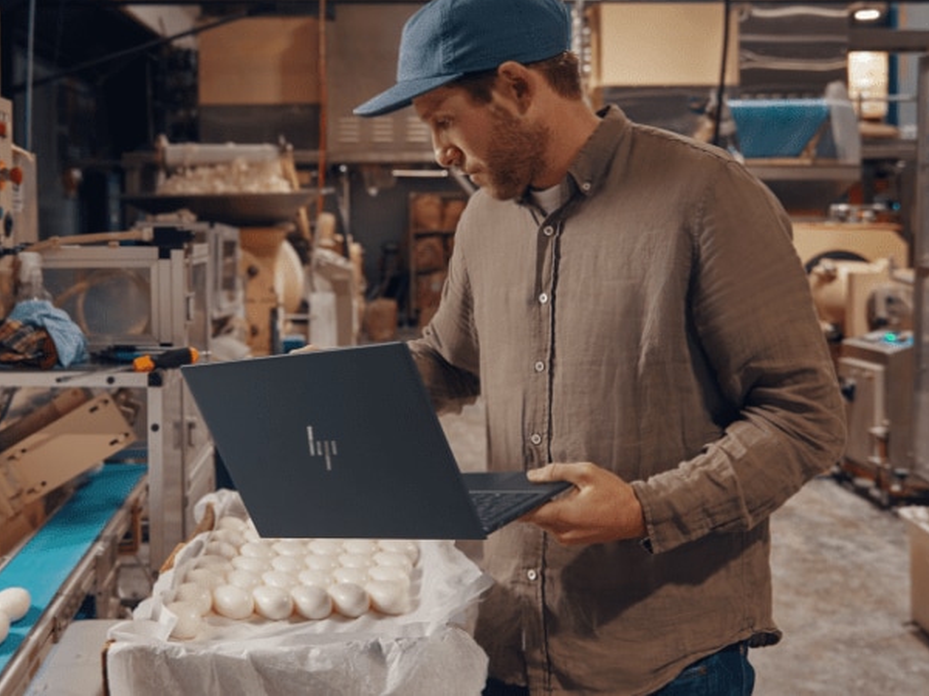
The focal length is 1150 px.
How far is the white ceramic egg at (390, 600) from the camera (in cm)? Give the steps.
Edges: (366, 594), (410, 594)
Physical size ≈ 6.8 cm
Size in pixels = 410 - 366 = 44 px
Distance = focal length * physical size / size in pixels = 1150 * 6.8 / 44 = 177.7 cm
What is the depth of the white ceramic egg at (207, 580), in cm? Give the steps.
Edges: (186, 573), (225, 584)
Physical size ≈ 6.5 cm
Size in pixels = sqrt((225 - 186)^2 + (584 - 573)^2) = 41 px
Distance = focal length * physical size / size in pixels = 1150 * 6.5 / 41 = 182.3 cm
